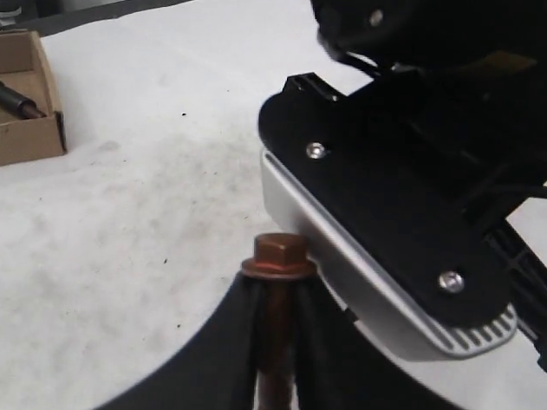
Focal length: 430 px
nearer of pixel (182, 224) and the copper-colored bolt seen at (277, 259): The copper-colored bolt seen at (277, 259).
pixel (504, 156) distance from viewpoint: 115 millimeters.
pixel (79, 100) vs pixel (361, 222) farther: Pixel (79, 100).
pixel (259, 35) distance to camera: 586 millimeters.
